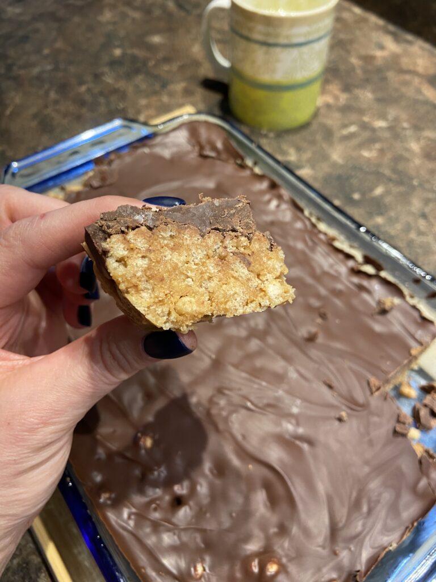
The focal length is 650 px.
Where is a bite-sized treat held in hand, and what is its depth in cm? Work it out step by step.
Pixel: (188, 263)
Edges: (87, 250), (287, 270)
Apparent size = sqrt((287 - 87)^2 + (270 - 250)^2) = 201 px
Actual size: about 5.6 cm
Depth = focal length * actual size / apparent size = 650 * 5.6 / 201 = 18.1 cm
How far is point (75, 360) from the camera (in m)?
0.20
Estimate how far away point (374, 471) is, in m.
0.23
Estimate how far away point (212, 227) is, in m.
0.18
